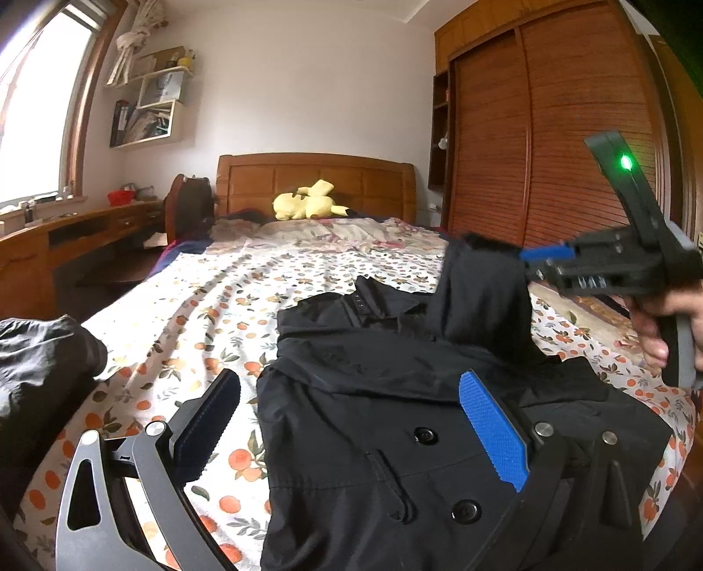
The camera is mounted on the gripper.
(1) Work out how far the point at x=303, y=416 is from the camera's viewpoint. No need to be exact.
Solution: approx. 26 centimeters
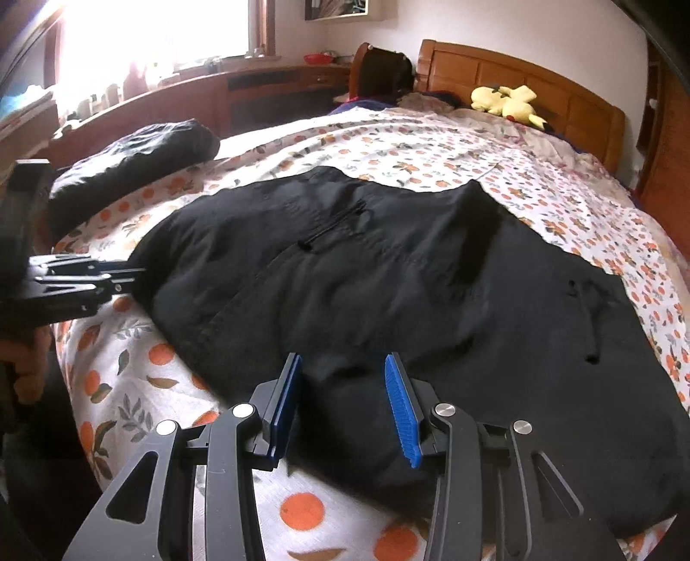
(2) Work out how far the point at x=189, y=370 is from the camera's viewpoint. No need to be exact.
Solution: approx. 15 centimeters
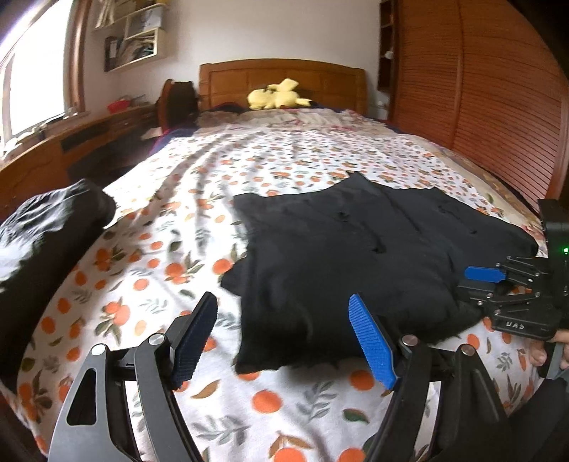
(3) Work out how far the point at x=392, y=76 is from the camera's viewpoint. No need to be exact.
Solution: approx. 123 centimeters
